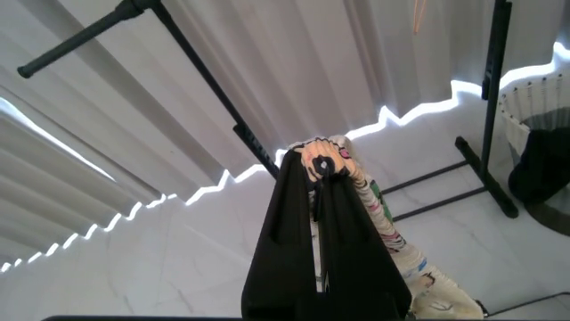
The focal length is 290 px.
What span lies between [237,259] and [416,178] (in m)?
0.938

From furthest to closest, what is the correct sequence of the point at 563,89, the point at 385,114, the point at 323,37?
the point at 385,114 → the point at 323,37 → the point at 563,89

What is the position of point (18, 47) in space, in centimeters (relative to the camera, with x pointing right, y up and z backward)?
(-93.1, 40.9, -104.1)

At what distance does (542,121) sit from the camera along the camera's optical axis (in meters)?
0.923

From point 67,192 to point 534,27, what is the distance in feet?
8.081

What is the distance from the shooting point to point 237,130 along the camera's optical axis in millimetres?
797

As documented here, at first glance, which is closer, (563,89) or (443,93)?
(563,89)

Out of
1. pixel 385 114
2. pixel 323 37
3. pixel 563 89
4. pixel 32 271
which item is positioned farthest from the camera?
pixel 32 271

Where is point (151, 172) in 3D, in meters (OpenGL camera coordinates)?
(-0.711, -0.060, -1.623)

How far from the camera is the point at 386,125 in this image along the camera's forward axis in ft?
4.964

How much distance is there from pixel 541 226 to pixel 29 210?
252.5cm

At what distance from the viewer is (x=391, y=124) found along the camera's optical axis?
1.506m

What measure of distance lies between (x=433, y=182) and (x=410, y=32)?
639 millimetres

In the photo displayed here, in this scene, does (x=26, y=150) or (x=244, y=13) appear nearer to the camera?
(x=244, y=13)

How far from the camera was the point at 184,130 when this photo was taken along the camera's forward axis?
1.450 meters

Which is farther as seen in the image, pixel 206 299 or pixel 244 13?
pixel 206 299

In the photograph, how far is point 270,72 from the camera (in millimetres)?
1241

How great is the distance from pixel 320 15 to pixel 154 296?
61.45 inches

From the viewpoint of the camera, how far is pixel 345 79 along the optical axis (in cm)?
131.2

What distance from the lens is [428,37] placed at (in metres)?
1.184

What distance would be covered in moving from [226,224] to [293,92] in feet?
2.593

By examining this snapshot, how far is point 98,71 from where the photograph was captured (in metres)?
1.141

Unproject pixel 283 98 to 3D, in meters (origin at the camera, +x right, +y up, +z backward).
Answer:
(0.019, 0.295, -1.356)
